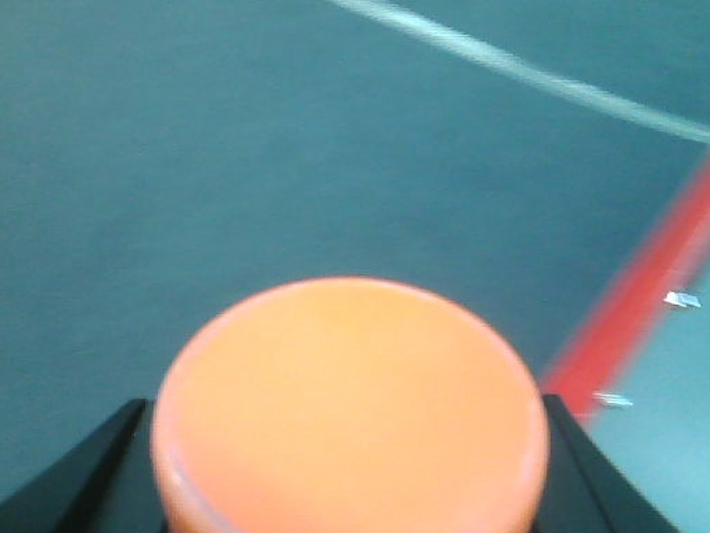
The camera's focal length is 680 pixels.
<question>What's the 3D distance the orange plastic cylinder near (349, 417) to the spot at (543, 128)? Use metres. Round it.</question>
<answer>Approx. 0.56 metres</answer>
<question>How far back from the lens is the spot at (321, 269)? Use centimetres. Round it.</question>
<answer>Approx. 48 centimetres</answer>
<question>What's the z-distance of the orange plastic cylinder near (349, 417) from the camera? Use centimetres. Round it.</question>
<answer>Approx. 8 centimetres</answer>
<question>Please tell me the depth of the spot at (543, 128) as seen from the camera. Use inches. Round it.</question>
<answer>Approx. 24 inches</answer>
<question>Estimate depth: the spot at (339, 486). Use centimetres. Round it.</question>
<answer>Approx. 8 centimetres</answer>
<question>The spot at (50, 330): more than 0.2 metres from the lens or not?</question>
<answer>Yes</answer>
